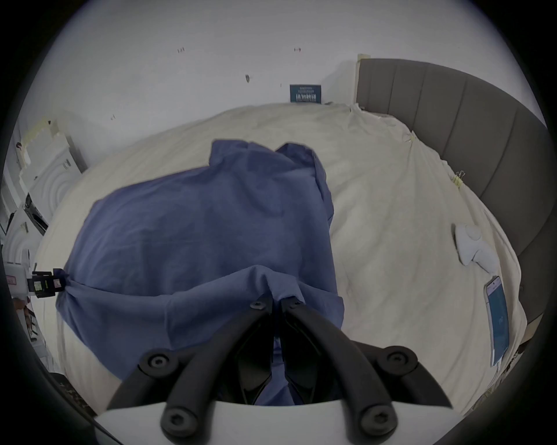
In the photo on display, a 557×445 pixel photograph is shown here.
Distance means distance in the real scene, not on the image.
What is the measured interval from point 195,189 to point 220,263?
152 millimetres

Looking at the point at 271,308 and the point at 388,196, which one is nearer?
the point at 271,308

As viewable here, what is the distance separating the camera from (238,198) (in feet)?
0.729

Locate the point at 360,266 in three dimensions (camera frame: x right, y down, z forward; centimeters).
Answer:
(8.7, 4.7, 15.9)

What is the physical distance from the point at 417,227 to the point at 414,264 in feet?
0.192

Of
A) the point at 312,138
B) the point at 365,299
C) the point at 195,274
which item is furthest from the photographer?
the point at 312,138

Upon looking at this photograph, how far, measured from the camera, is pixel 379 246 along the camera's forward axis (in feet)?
0.558

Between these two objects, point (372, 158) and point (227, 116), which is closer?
point (372, 158)

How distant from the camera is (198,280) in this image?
16.0cm

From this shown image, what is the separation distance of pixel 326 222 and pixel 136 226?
0.303 meters

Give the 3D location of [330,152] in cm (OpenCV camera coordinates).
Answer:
(10.4, -14.3, 30.4)

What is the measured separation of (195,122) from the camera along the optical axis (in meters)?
0.670

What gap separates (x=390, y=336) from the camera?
109 millimetres

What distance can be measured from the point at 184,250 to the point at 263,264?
0.106 metres

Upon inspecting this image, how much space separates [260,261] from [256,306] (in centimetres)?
8.1

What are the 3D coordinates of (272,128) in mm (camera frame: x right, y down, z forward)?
(-18, -267, 418)

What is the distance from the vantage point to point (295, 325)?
7.1 centimetres

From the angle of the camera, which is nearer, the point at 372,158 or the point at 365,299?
the point at 365,299

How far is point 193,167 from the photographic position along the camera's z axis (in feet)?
1.042

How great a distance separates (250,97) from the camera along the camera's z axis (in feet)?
2.397

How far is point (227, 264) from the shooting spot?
169 mm

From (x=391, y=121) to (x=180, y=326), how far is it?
683 millimetres

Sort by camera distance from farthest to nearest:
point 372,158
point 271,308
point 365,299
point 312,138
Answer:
point 312,138
point 372,158
point 365,299
point 271,308
